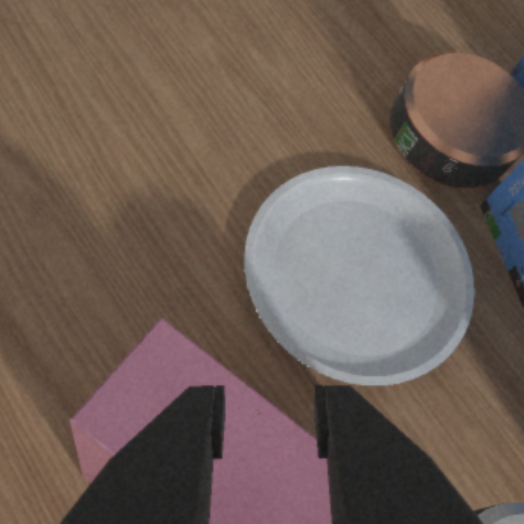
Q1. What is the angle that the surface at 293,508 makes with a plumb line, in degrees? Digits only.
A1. 90

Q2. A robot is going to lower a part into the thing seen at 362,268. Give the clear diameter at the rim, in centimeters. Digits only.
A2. 12.4

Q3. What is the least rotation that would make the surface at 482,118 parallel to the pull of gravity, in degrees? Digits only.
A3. 90

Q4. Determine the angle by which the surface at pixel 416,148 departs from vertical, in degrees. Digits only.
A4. 0

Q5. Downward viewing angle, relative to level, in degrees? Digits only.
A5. 63

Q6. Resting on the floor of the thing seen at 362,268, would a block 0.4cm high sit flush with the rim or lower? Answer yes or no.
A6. Yes.

